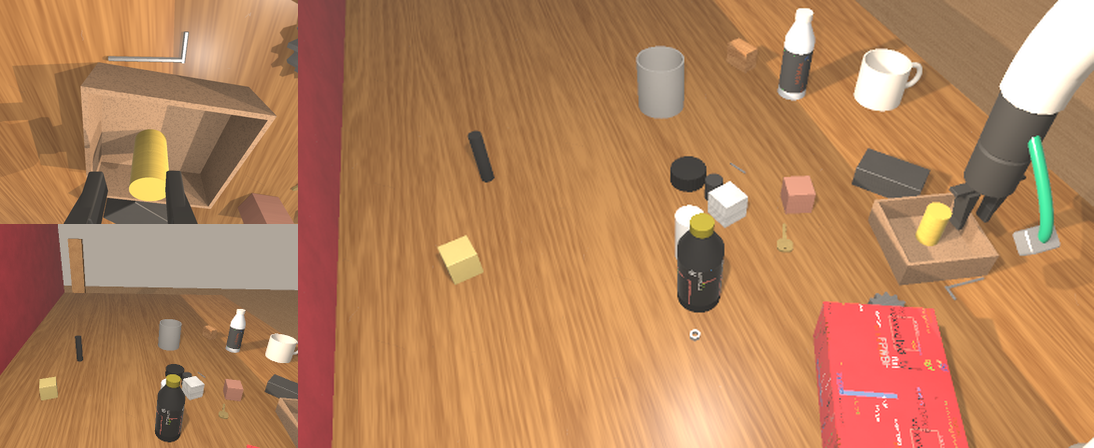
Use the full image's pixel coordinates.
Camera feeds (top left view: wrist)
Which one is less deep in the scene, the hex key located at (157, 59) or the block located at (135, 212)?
Should be the hex key.
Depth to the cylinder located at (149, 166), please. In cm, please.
The depth is 14.9 cm.
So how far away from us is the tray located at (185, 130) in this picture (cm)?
I'd say 18.8 cm.
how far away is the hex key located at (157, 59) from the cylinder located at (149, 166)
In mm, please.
Approximately 89 mm.
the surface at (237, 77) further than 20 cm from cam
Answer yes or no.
No
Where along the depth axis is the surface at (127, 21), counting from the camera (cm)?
Looks like 13.3 cm.
